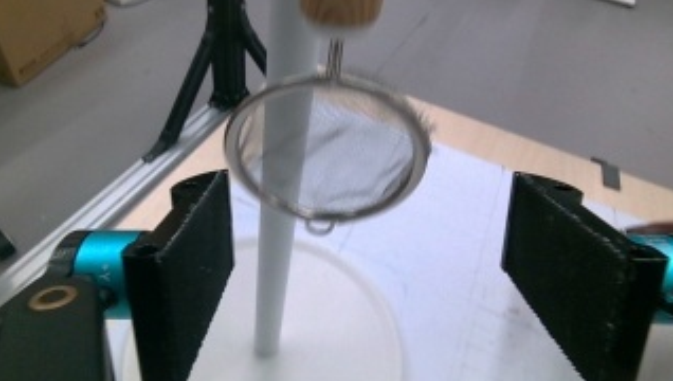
<question>Looking at this photo, what's the depth of pixel (348, 240)? Round it. Reply in plain English.</question>
<answer>The range from the camera to pixel (348, 240) is 44 centimetres.</answer>
<question>camera to pixel (73, 170) longer than camera to pixel (447, 62)? (yes/no)</question>
<answer>No.</answer>
<question>Find any pole. Give the pixel, then the depth in centimeters.</question>
<answer>(280, 278), 28 centimetres</answer>
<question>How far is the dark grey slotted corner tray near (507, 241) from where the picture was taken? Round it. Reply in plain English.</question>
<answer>I don't see a dark grey slotted corner tray.</answer>
